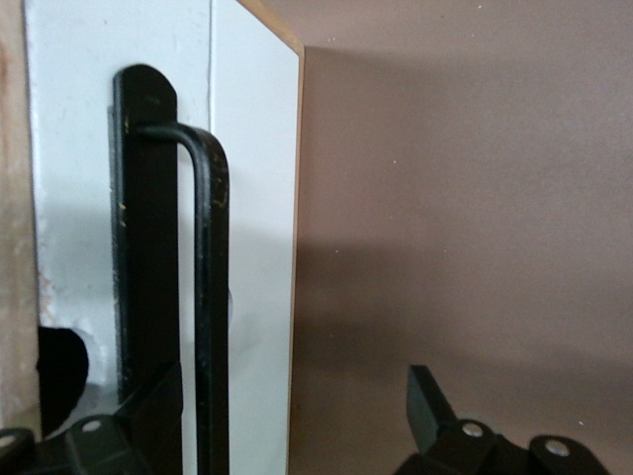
The distance separating pixel <243, 350> and the drawer at <252, 198> is roughly 92 mm.
The depth of pixel <438, 174> is 261 mm.
Measured in 3D, the distance from pixel <492, 164> to pixel <291, 309> is 178 mm.
The estimated distance from pixel <232, 384> to pixel <515, 265> is 193 mm.
Of the pair pixel <25, 237> and the drawer at <252, 198>, the one farther out is the drawer at <252, 198>.
Seen from the camera, pixel <243, 350> lies at a depth of 232 mm.
